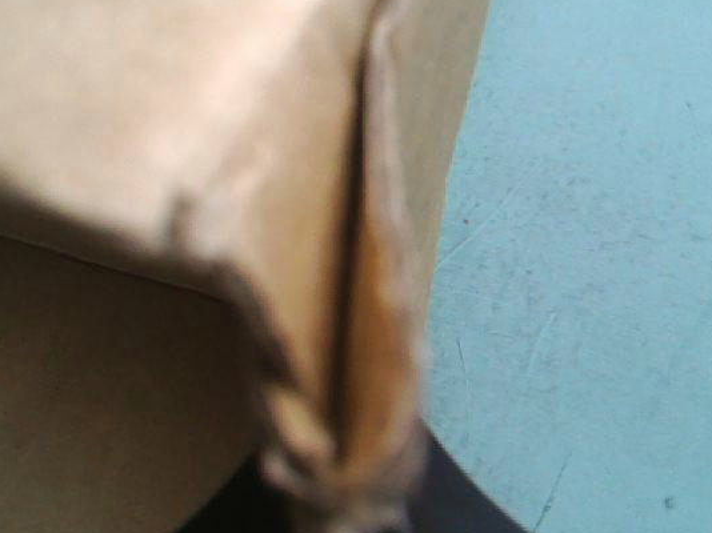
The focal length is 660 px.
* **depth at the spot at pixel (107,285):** 23.0 cm
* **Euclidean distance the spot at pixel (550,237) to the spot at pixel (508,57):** 9.8 cm
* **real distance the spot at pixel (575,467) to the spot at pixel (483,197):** 10.6 cm
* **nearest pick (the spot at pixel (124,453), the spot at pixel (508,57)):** the spot at pixel (124,453)
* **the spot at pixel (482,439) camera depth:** 21.8 cm
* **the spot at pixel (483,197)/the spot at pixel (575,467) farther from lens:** the spot at pixel (483,197)
